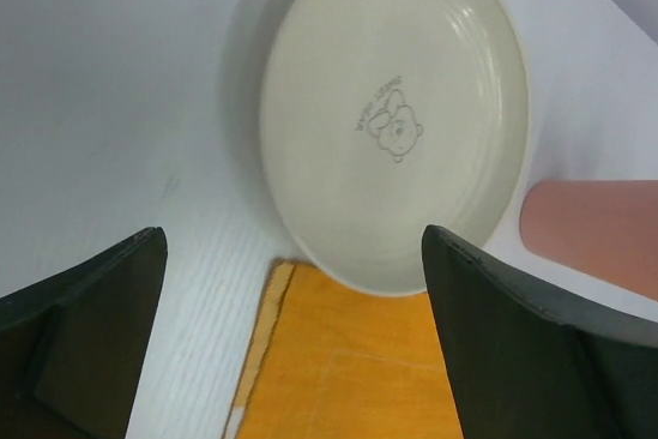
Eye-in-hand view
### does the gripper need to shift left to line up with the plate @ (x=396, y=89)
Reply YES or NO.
NO

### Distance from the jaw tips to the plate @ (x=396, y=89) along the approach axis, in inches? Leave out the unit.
5.6

